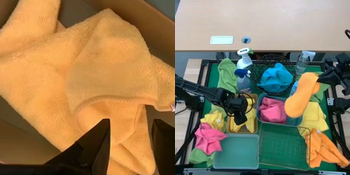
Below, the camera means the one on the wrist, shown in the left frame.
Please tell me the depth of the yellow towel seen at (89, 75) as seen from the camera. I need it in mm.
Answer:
around 176 mm
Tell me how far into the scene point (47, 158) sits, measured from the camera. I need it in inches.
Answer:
around 8.3 in
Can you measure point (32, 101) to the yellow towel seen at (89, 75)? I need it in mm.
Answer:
around 73 mm
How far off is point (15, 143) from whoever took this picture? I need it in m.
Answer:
around 0.207 m
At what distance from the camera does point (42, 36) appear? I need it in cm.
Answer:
around 20.9 cm
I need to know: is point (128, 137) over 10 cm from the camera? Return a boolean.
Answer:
true
